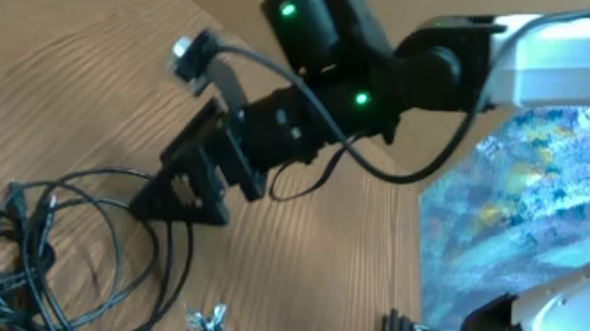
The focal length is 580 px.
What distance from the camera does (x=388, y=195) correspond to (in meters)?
0.91

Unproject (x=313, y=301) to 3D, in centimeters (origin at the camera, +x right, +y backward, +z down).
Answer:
(1.7, -61.5, 14.1)

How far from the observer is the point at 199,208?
1.442 feet

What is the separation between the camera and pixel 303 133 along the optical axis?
1.475ft

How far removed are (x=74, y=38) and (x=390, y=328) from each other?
48.7 centimetres

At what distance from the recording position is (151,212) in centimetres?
45.4

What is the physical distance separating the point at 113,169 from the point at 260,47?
0.48 metres

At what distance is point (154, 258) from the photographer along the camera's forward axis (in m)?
0.51

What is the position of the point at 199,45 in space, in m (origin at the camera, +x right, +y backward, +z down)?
(-0.074, -0.440, -0.092)

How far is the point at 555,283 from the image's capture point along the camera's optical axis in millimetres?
469

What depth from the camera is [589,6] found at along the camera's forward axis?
0.87 meters

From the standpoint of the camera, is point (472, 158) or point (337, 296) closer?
point (337, 296)

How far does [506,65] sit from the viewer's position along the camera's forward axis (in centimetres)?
40.3

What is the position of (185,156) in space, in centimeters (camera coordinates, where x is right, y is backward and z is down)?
(-8.2, -42.1, -0.7)

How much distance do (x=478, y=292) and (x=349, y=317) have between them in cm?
58.7

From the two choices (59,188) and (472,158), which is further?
(472,158)

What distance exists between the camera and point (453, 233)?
1104 mm

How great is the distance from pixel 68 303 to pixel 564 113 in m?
0.83

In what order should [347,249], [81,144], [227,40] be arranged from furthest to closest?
[227,40]
[347,249]
[81,144]

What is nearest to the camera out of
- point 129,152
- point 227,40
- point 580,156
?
point 129,152

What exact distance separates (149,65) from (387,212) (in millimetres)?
401

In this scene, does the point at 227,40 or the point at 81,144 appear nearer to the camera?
the point at 81,144

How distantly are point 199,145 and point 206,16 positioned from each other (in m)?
0.57
